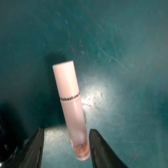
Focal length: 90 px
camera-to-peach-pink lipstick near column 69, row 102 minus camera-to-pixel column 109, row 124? -44 mm
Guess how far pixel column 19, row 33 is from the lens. 68 mm
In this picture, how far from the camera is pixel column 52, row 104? 91 mm
